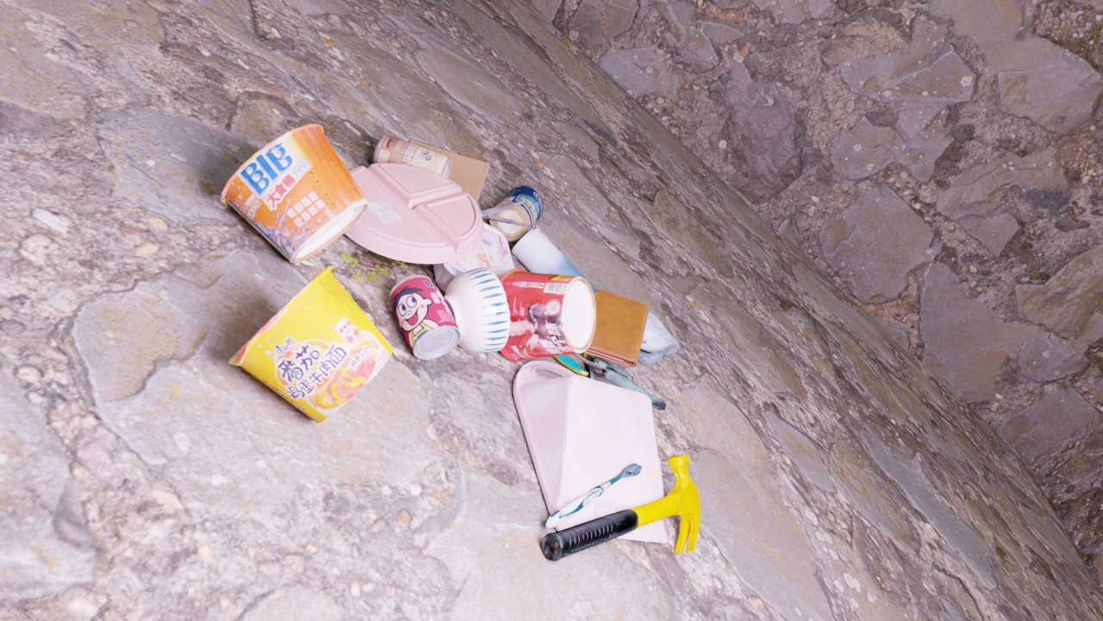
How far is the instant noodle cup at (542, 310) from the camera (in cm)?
113.0
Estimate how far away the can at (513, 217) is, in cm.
142.8
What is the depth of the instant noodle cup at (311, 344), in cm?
80.7
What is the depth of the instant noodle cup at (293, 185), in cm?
96.2
